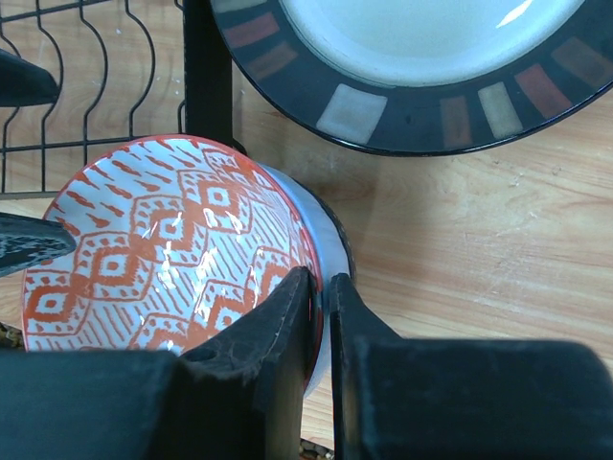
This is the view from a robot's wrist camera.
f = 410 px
the spot at (488,231) depth from viewpoint (centimeters): 22.4
depth order the spot at (515,252) vs the spot at (128,209) - farther: spot at (515,252)
the spot at (483,310) camera distance (centimeters): 22.8
the spot at (14,264) distance from viewpoint (centimeters): 14.6
